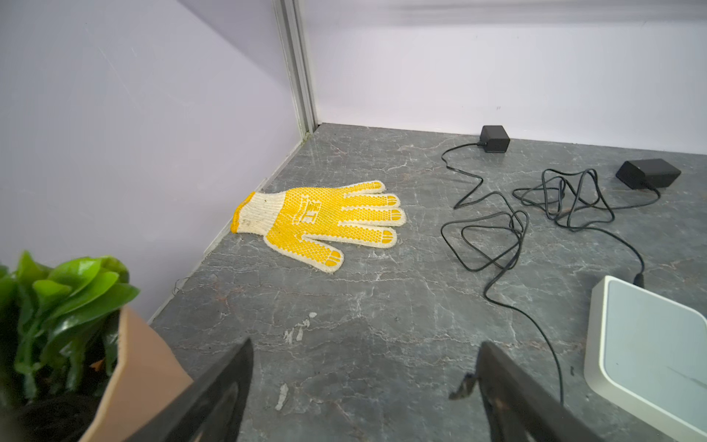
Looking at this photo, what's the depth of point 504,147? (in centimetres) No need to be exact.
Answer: 43 cm
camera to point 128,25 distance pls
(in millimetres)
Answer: 251 mm
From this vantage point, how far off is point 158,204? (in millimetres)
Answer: 306 mm
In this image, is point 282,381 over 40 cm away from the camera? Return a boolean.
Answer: false
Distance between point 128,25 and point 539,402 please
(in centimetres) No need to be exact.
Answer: 41 cm
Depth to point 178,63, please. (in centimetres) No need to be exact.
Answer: 30 cm
